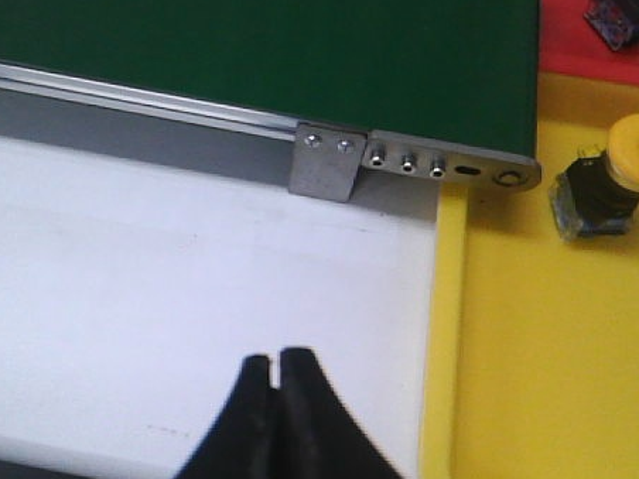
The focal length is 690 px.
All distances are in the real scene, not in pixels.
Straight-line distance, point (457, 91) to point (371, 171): 7.6cm.
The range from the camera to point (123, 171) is 37.5cm.
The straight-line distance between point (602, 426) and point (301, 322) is 15.0cm.
